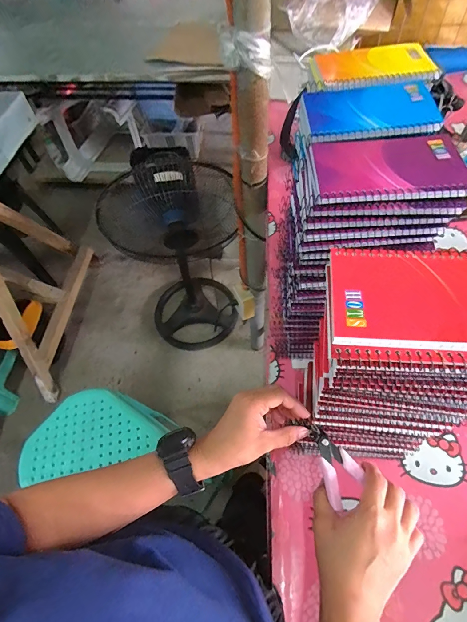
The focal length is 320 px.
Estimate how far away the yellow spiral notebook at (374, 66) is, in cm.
38.6
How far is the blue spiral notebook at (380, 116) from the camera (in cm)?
34.0
